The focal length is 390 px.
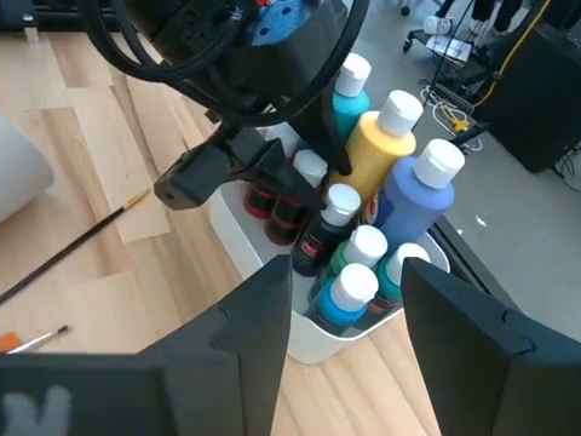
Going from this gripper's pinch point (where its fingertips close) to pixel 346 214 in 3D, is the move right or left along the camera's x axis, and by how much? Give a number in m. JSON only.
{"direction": "right", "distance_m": 0.025}

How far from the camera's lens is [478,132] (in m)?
1.824

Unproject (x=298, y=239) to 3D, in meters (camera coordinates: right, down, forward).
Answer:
(0.008, 0.019, 0.353)

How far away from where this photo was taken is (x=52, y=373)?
36 millimetres

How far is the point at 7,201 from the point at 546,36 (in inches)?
91.59

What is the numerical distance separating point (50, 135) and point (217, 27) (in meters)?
0.251

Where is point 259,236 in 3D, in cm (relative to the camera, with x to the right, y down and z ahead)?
(-2.9, 1.8, 37.6)

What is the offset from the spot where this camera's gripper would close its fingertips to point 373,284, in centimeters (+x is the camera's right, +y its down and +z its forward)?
(3.7, 2.4, 14.7)

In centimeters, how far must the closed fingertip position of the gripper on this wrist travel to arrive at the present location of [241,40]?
16.2

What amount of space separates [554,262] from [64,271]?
2.031 meters

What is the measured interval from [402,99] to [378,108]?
1.942m

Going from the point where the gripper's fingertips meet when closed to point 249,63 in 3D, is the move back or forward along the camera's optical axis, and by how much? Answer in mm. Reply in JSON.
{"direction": "forward", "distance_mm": 108}

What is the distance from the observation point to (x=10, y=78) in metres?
0.416

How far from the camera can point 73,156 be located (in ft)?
1.242

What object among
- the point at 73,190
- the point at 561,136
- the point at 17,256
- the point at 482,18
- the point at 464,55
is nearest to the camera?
the point at 17,256

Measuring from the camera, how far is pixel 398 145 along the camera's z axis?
28.7 centimetres

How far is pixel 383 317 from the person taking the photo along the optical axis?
29.6cm

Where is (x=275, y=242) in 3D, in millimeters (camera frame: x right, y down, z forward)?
(-14, 23, 372)

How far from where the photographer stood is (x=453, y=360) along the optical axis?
7.4cm

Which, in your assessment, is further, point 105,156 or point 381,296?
point 105,156

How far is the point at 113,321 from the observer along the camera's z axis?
0.984ft

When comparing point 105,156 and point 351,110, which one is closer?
point 351,110

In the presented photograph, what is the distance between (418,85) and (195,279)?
94.48 inches

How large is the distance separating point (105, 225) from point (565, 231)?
222.6 centimetres

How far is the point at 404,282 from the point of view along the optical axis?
102 mm

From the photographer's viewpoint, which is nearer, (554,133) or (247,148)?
(247,148)

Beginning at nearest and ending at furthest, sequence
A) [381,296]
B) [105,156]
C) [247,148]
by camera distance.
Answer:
[247,148]
[381,296]
[105,156]
